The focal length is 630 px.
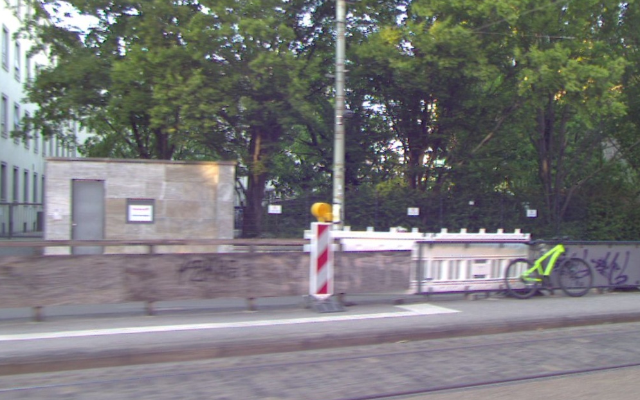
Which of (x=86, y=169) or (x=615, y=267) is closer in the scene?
(x=615, y=267)

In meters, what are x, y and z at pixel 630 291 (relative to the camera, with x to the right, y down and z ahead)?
(5.37, 1.53, 10.93)

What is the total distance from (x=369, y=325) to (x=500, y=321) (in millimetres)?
1976

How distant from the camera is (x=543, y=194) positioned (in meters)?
25.0

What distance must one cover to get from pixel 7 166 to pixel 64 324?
39277mm

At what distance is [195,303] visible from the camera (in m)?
9.17

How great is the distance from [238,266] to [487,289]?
4.54m

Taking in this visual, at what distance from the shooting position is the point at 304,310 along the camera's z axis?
8680 mm

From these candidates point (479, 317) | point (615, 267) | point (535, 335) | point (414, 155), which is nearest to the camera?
point (535, 335)

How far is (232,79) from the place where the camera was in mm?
19865

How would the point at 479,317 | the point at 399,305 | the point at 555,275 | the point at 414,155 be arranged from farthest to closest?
the point at 414,155 > the point at 555,275 > the point at 399,305 > the point at 479,317

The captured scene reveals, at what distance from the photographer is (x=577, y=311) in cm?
913

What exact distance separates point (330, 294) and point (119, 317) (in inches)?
120

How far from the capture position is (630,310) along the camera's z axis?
958 cm

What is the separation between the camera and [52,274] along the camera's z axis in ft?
26.5

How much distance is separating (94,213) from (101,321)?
1279 cm

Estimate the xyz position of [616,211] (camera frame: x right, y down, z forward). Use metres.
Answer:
(12.29, 0.48, 26.22)

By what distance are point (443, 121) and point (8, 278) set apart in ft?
65.6

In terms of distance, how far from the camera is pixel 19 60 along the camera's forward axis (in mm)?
45857

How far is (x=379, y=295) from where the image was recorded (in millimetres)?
10159

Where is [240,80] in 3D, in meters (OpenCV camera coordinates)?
(-2.52, -3.66, 20.23)

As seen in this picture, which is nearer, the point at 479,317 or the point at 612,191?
the point at 479,317
